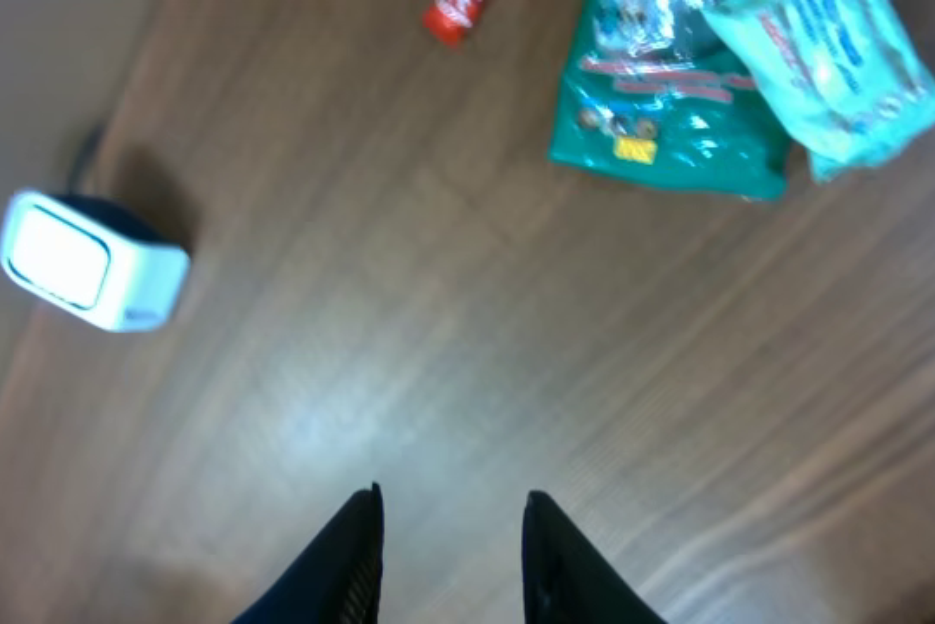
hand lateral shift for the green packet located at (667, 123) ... Right 12.5 cm
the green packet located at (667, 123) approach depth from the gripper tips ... 27.5 cm
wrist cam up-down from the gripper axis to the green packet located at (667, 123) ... Up 3.4 cm
